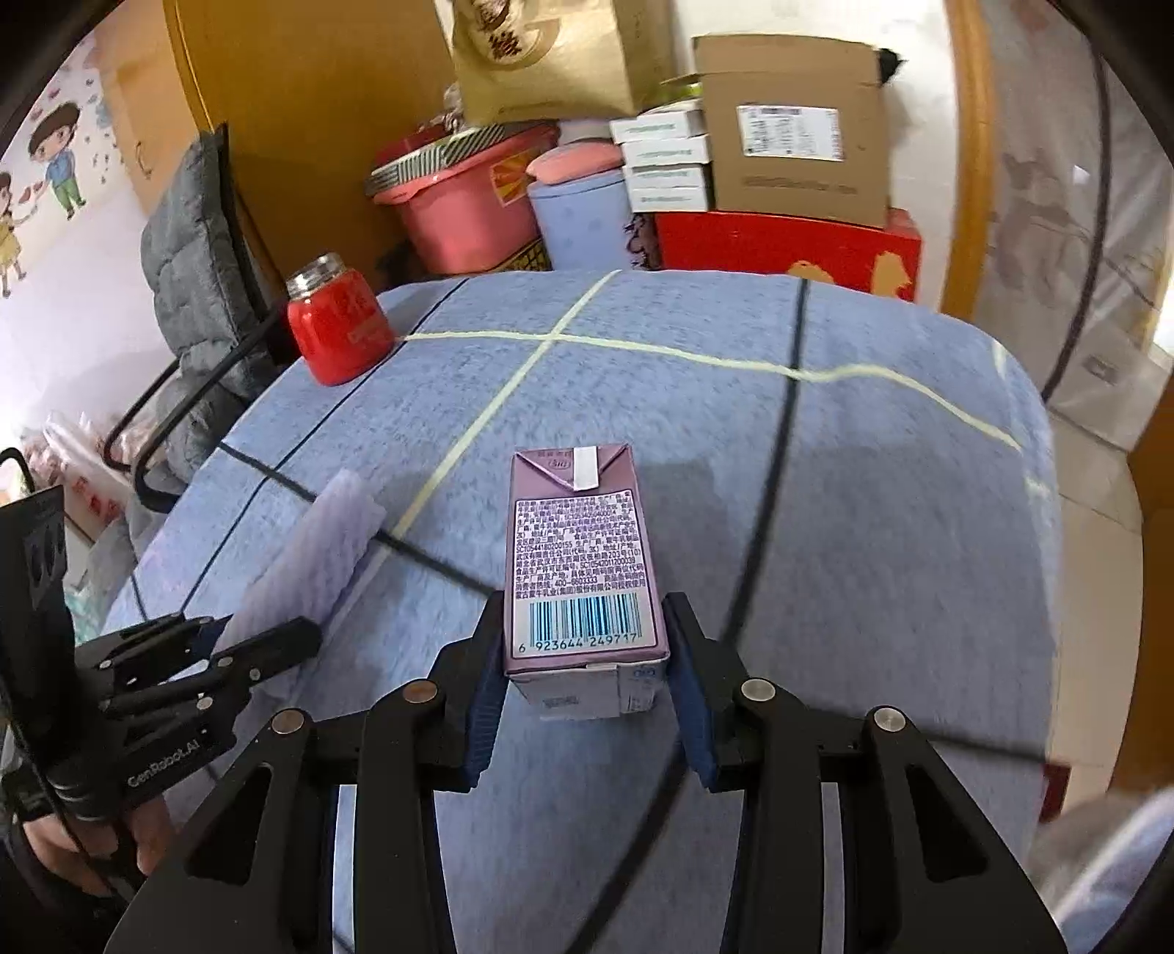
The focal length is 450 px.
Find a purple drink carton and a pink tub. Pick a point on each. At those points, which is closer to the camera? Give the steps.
Purple drink carton: at (585, 624), depth ≈ 9.8 cm
Pink tub: at (467, 216), depth ≈ 61.0 cm
Depths: 9.8 < 61.0
Closer: purple drink carton
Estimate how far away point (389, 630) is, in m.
0.17
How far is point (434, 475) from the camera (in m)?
0.23
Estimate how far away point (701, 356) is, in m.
0.24
